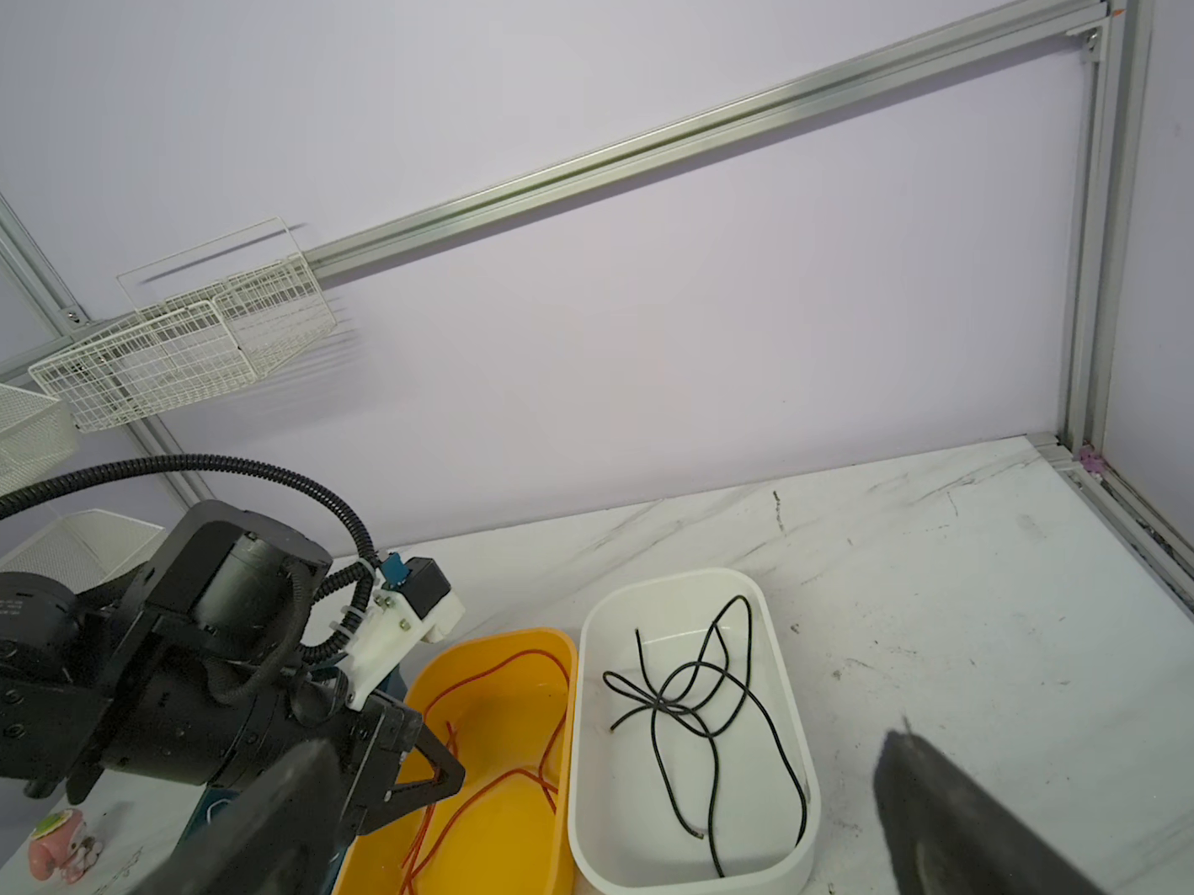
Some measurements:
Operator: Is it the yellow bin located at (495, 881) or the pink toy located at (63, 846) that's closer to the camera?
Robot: The yellow bin.
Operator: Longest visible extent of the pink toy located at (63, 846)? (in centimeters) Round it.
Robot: Around 6 cm.
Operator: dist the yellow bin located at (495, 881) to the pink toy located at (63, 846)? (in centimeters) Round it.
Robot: Around 44 cm.
